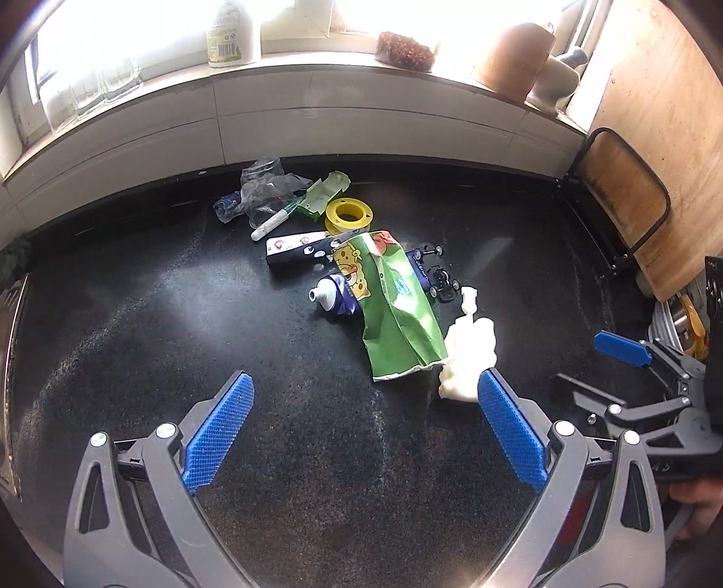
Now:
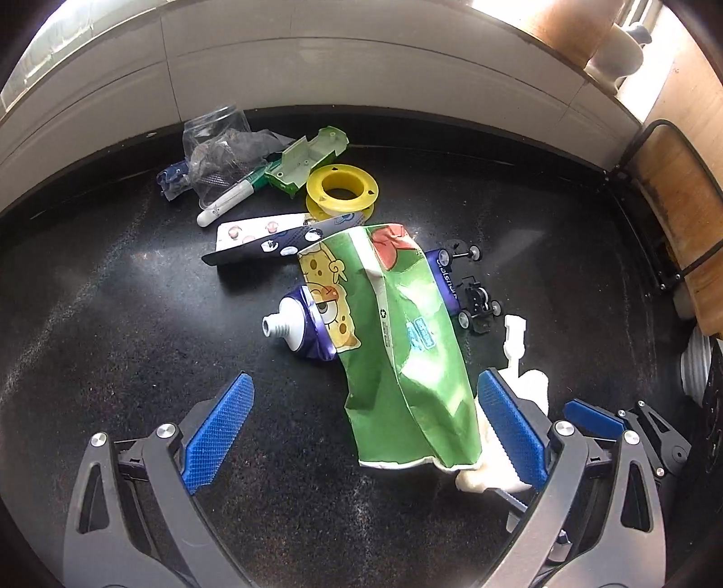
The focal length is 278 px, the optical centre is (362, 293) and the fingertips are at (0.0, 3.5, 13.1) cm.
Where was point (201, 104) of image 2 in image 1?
[242, 153]
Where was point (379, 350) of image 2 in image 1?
[381, 297]
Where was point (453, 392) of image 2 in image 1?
[423, 315]
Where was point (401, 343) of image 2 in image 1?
[392, 290]
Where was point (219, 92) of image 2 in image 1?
[256, 144]
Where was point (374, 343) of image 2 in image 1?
[378, 293]
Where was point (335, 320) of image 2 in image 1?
[356, 283]
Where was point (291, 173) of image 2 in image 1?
[313, 204]
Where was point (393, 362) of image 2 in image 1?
[388, 301]
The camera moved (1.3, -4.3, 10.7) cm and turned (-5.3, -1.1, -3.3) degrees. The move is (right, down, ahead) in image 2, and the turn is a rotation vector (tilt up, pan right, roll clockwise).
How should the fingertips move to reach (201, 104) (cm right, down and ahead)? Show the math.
Match in image 1: (242, 153)
Lens distortion: too large to triangulate
Estimated depth: about 18.5 cm
Right of the camera: about -15.4 cm
Down from the camera: about -17.9 cm
From the fingertips = (right, down, depth) - fingertips = (-15.4, -17.9, 18.5) - (0.0, 3.5, 13.1) = (-15.4, -21.4, 5.4) cm
If I closed now, would that point be between the fingertips? no
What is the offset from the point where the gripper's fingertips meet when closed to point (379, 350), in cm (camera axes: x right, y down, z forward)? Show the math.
Match in image 1: (381, 297)
Lens distortion: small
Corrected for the turn = (381, 297) rotated by (5.3, 1.1, 3.3) degrees = (387, 272)
Shift in y = 272 - 350 = -78 px
Pixels from centre = 272 - 293 = -21 px
Depth = (focal length * move down - pixels from centre * move ahead) / shift = (278 * (-4.3) - (-21) * 10.7) / (-78) = (-1195.4 - (-224.7)) / (-78) = -970.7 / (-78) = 12.4 cm
Right of the camera = (x - centre x) * depth / focal length = (379 - 362) * 12.4 / 278 = 0.8 cm
Down from the camera = (y - centre y) * depth / focal length = (350 - 293) * 12.4 / 278 = 2.5 cm
From the fingertips = (right, down, depth) - fingertips = (0.8, 2.5, 12.4) - (0.0, 3.5, 13.1) = (0.8, -1.0, -0.7) cm
If I closed now, would that point be between the fingertips? yes
